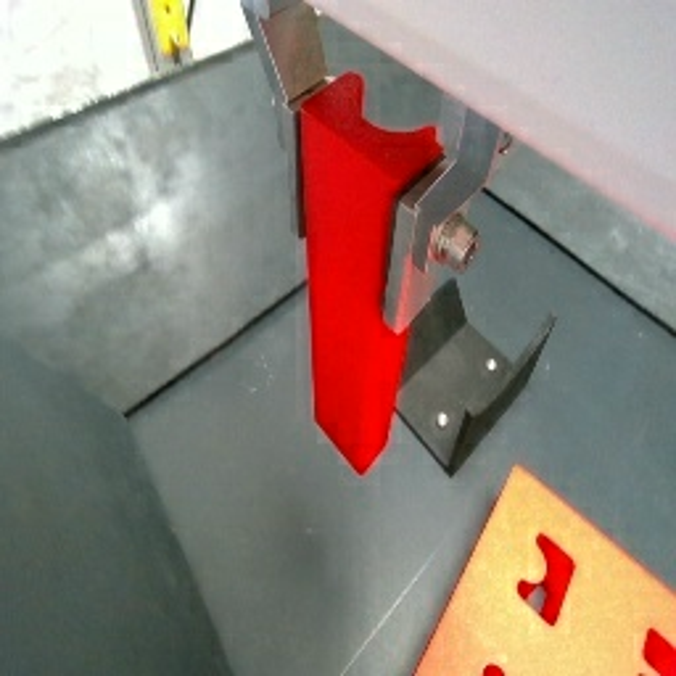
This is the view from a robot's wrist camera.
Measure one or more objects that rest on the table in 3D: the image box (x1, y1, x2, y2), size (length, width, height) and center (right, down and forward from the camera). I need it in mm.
black metal bracket: [399, 280, 555, 475], [119, 107, 71], [112, 15, 388] mm

